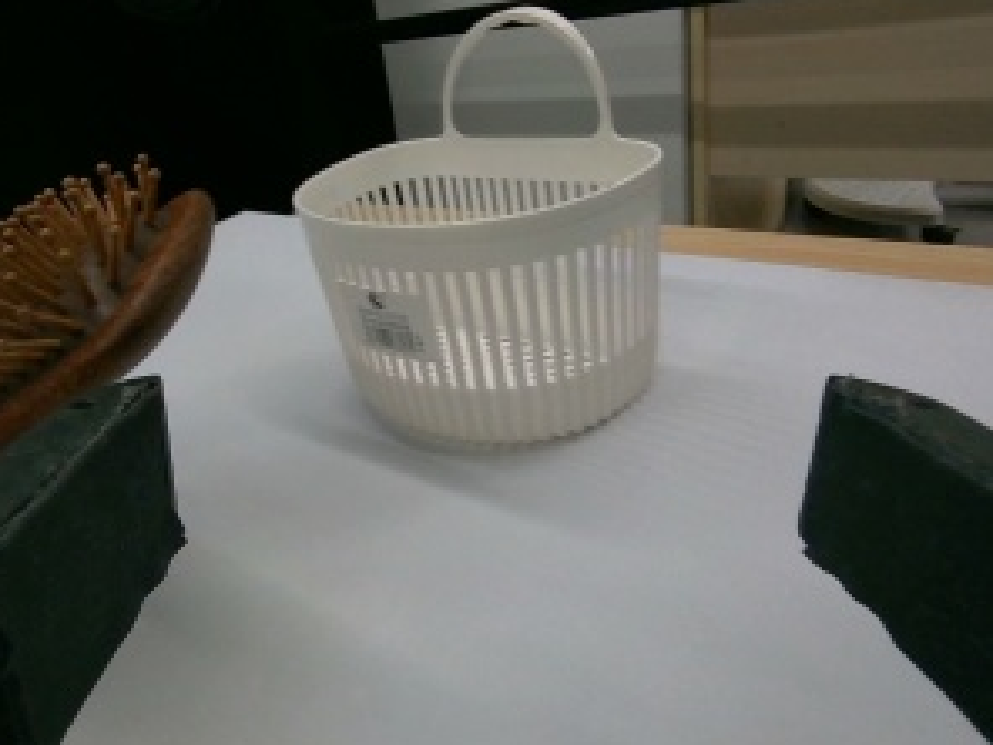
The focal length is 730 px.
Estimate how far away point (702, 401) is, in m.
0.304
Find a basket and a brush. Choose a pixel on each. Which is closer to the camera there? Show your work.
Basket: at (484, 236), depth ≈ 24.7 cm
Brush: at (38, 317), depth ≈ 18.6 cm
Depths: 18.6 < 24.7
Answer: brush
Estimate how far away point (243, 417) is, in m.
0.363
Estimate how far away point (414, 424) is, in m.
0.313
